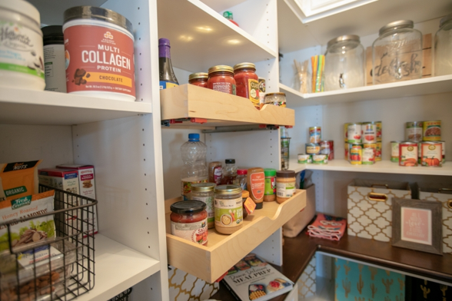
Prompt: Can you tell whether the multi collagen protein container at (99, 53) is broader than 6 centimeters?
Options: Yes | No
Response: Yes

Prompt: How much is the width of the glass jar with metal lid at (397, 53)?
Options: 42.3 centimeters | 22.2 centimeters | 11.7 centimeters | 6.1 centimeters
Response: 22.2 centimeters

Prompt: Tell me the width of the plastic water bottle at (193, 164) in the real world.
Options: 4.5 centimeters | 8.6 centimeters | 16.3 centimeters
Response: 8.6 centimeters

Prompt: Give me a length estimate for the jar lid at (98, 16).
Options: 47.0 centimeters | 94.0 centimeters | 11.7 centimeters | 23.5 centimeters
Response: 11.7 centimeters

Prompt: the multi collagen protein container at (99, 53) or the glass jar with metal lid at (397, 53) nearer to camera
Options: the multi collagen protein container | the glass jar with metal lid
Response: the multi collagen protein container

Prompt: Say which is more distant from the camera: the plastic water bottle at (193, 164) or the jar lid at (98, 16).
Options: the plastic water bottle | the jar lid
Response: the plastic water bottle

